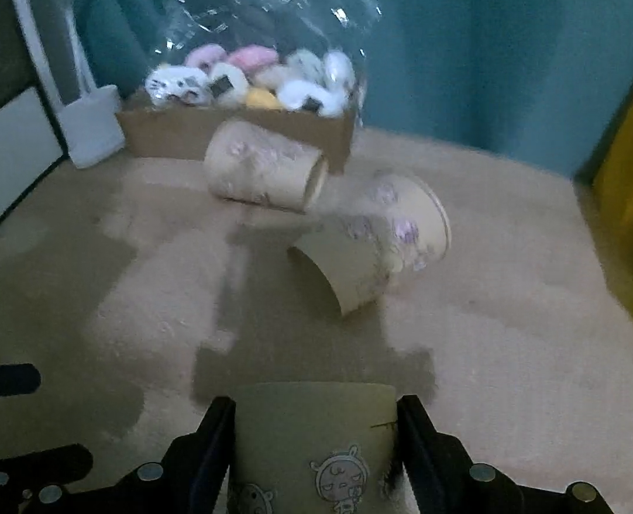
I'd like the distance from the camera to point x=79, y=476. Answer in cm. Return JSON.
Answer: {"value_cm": 10.9}
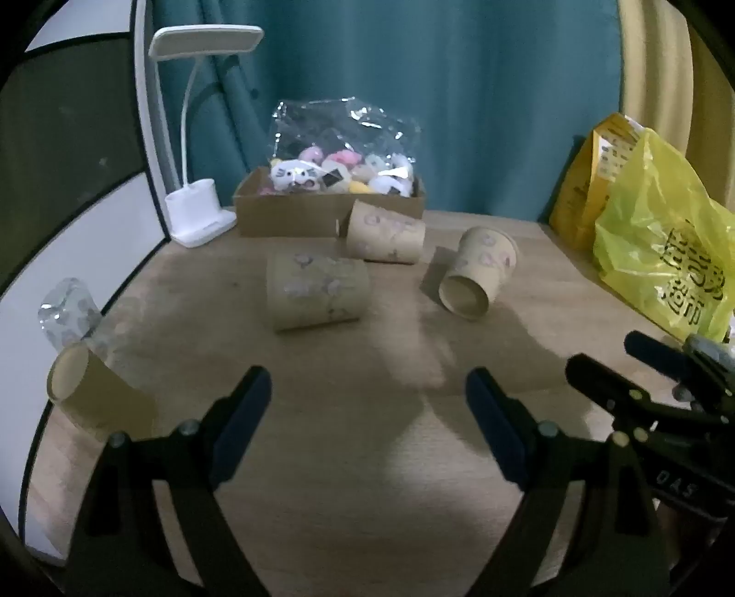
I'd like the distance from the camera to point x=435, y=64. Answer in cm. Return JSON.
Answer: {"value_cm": 30.4}
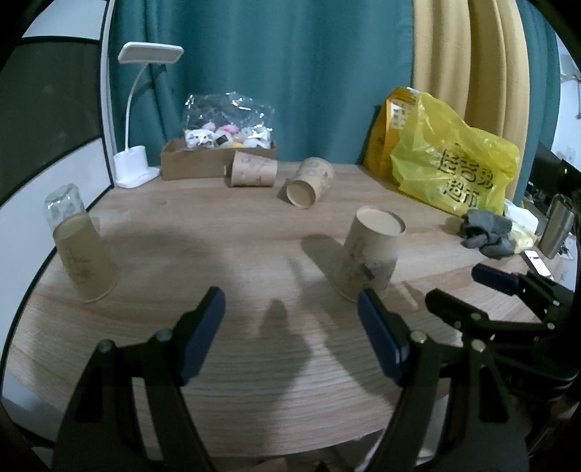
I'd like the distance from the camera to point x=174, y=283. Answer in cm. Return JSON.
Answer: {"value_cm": 21.5}
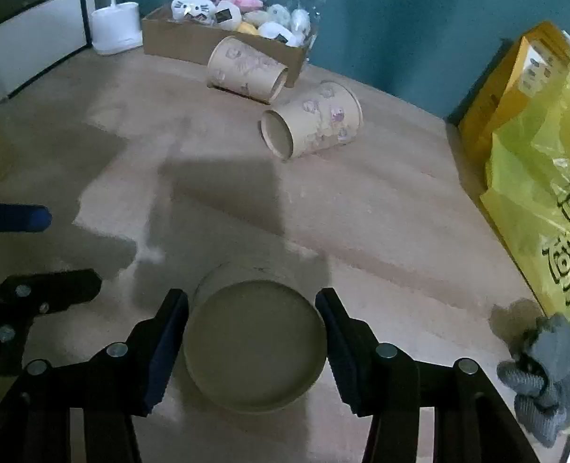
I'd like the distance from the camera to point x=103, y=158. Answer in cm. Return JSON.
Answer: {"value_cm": 23.6}
